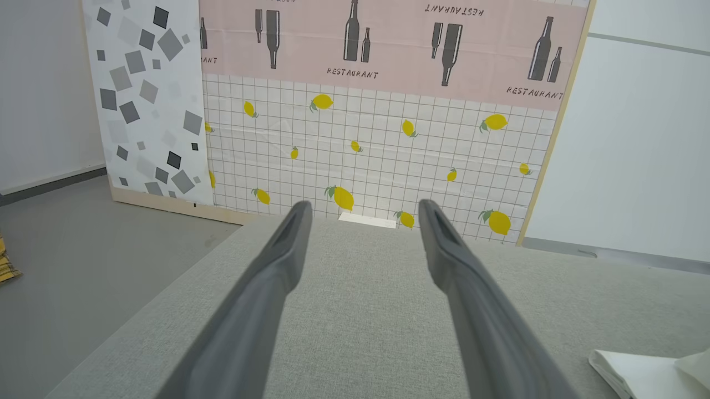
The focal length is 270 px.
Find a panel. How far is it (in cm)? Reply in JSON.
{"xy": [388, 50], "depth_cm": 86.9}
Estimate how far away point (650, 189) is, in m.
1.028
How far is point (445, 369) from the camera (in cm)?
25.9
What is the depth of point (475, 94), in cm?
87.1
